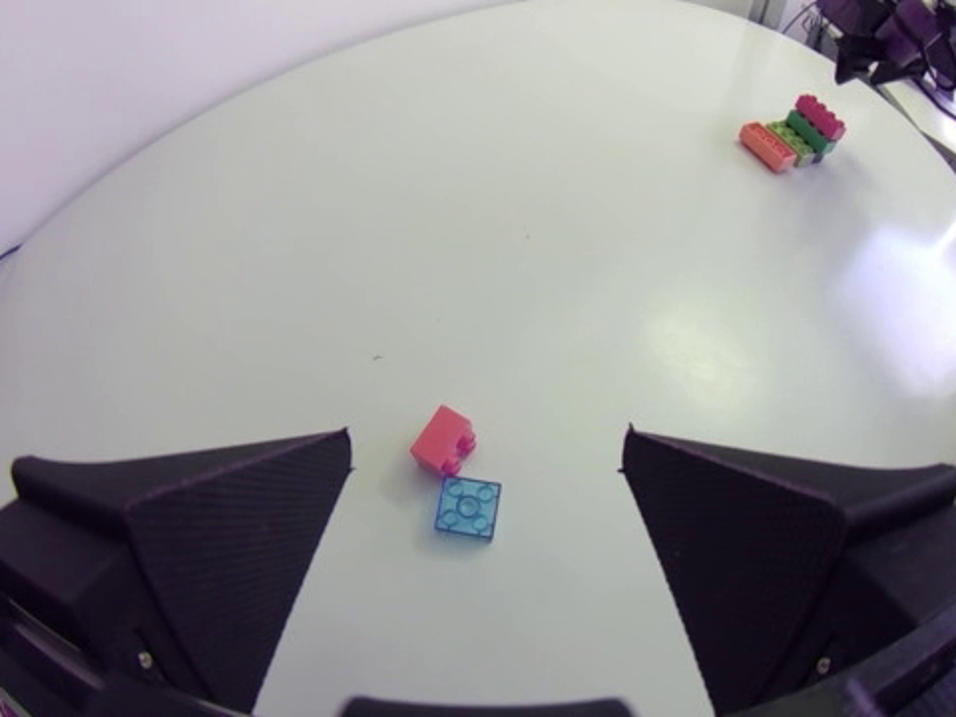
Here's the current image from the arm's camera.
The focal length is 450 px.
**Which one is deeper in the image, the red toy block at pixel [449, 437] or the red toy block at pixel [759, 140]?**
the red toy block at pixel [759, 140]

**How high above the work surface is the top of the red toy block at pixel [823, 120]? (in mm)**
~68 millimeters

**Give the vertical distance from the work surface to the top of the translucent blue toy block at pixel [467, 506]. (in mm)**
~22 millimeters

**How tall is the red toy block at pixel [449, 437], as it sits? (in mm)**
~33 millimeters

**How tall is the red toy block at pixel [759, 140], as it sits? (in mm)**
~22 millimeters

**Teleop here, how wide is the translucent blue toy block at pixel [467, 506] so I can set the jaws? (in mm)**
~30 millimeters

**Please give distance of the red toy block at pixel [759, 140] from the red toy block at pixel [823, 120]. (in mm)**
~90 millimeters

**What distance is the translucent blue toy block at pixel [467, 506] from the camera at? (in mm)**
~224 millimeters

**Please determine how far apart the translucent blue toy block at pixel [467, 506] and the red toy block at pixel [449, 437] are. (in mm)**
~39 millimeters

